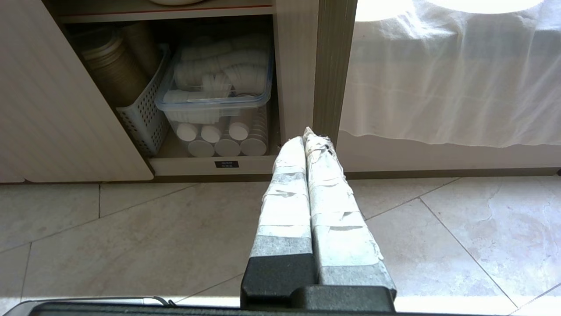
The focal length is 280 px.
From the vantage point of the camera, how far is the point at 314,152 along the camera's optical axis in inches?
4.57

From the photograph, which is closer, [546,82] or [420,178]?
[546,82]

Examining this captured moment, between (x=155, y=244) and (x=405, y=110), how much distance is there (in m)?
0.740

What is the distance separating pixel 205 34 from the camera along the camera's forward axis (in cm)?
96.1

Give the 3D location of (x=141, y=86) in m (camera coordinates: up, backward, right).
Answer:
(0.210, -0.806, -0.403)

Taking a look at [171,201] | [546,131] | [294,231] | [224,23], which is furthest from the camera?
[224,23]

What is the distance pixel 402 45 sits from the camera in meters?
0.528

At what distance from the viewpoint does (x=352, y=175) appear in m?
0.905

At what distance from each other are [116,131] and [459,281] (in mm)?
940

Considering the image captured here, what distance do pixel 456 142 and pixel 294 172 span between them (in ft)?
2.500

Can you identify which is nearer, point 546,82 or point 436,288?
point 546,82

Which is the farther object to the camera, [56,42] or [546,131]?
[546,131]

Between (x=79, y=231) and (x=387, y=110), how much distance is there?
91.5cm

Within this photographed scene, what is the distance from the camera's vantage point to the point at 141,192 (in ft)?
2.974

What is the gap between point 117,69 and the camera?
2.414 feet

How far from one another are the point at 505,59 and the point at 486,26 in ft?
0.285

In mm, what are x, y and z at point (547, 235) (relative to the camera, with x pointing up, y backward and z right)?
(-205, -761, 718)

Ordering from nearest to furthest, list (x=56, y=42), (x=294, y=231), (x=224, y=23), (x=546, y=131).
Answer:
(x=294, y=231) < (x=56, y=42) < (x=546, y=131) < (x=224, y=23)

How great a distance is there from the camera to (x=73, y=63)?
56.8 cm

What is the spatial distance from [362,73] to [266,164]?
0.394 meters

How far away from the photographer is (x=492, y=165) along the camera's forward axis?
860 millimetres

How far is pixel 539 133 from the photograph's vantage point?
0.698 meters

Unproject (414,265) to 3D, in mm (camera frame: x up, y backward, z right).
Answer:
(-273, -730, 342)
